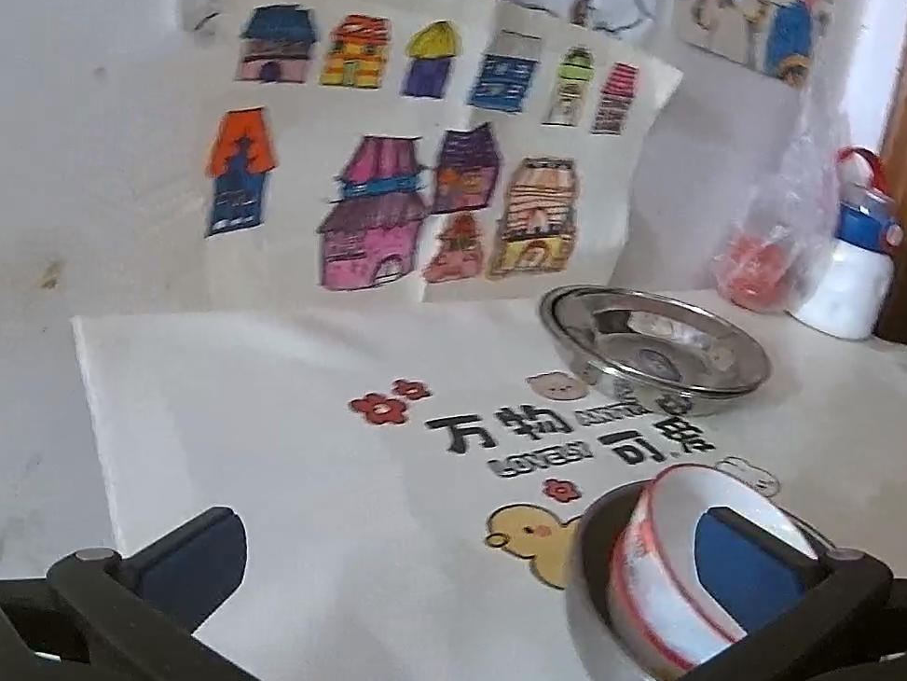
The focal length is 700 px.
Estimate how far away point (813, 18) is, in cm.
62.6
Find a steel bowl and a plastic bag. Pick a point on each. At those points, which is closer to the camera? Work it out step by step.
Steel bowl: at (666, 354), depth ≈ 50.7 cm
Plastic bag: at (776, 253), depth ≈ 63.1 cm
Compare the depths: 50.7 < 63.1
Answer: steel bowl
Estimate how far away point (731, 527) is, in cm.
12.3
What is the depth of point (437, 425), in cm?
37.4
